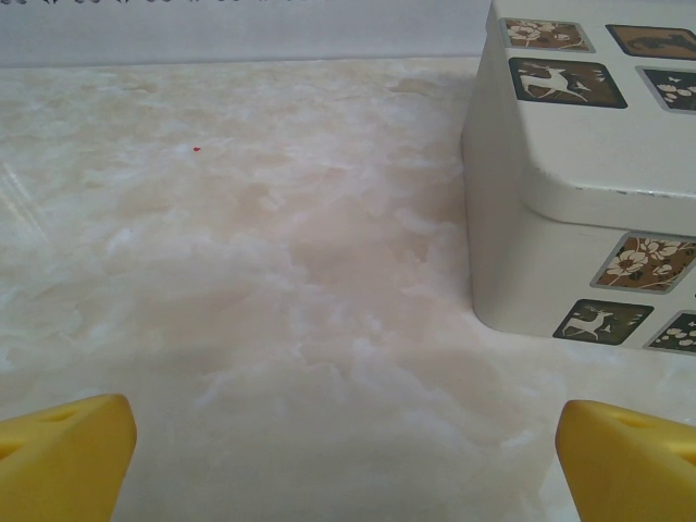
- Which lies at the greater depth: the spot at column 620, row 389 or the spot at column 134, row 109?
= spot at column 134, row 109
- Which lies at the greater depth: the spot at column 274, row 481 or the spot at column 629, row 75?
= spot at column 629, row 75
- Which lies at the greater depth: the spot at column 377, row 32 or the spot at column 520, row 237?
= spot at column 377, row 32
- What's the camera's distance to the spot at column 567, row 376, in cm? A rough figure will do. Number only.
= 17
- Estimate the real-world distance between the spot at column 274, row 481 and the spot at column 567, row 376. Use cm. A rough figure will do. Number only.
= 12
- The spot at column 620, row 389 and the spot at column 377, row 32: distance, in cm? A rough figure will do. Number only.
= 37
